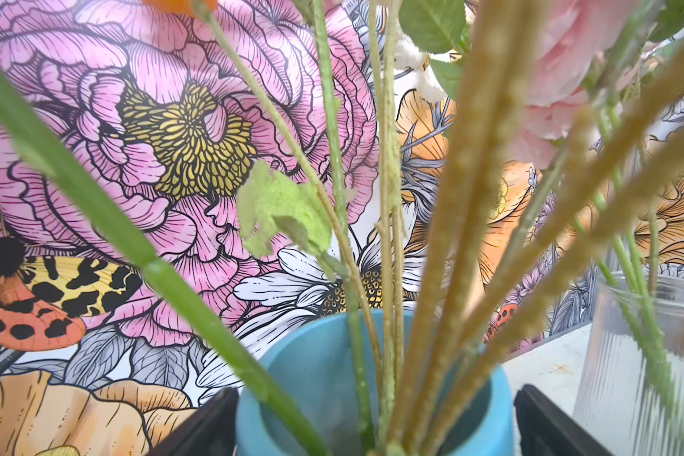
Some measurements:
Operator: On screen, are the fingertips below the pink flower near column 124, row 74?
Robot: Yes.
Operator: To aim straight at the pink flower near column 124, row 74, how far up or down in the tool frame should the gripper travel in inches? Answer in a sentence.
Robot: I'd say 3.9 inches up.
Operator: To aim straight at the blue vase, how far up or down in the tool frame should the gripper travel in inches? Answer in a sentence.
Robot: I'd say 0.4 inches up.
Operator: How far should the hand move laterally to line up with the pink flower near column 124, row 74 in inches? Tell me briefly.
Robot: Maybe 7.6 inches left.
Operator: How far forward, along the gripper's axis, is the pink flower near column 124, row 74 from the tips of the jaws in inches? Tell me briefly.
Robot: The pink flower near column 124, row 74: 7.4 inches.
